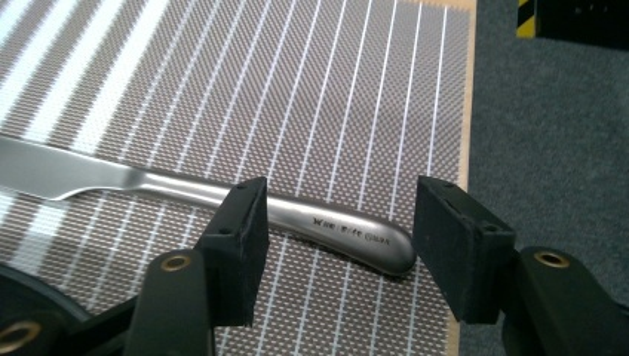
From the camera, how far is the surface at (x=71, y=300)? Answer in a sentence. The depth of the surface at (x=71, y=300) is 7.7 centimeters.
how far away is the knife seen at (x=184, y=190) from the camera in this shot
Answer in a sentence. In this image, the depth of the knife seen at (x=184, y=190) is roughly 12.9 centimeters.
